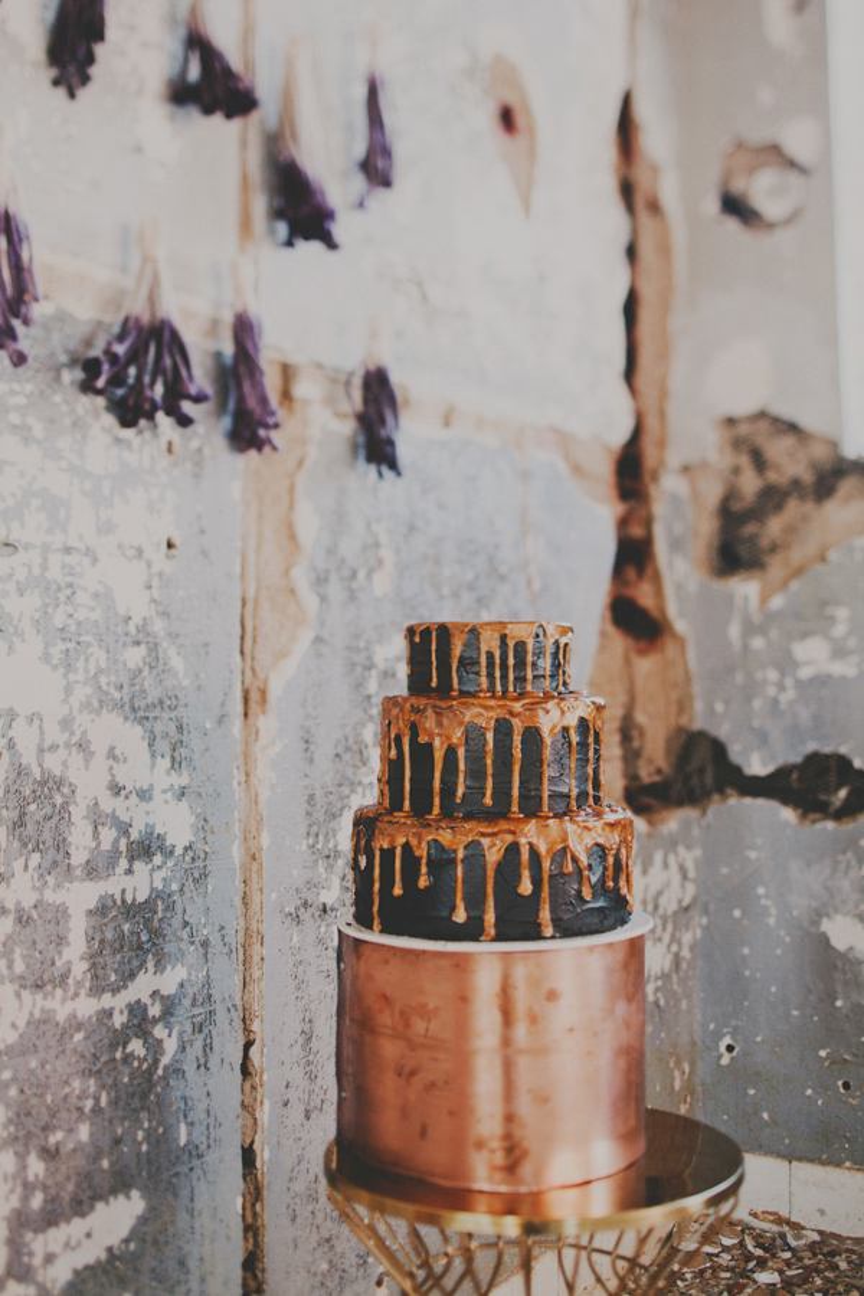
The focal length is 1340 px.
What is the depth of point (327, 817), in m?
1.679
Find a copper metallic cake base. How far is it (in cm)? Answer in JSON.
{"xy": [493, 1056], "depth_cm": 120.2}
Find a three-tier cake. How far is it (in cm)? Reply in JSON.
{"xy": [493, 929], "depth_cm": 124.9}
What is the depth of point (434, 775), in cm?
130.6
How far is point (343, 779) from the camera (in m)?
1.706
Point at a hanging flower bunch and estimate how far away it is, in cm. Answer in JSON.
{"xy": [146, 353], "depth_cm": 144.3}
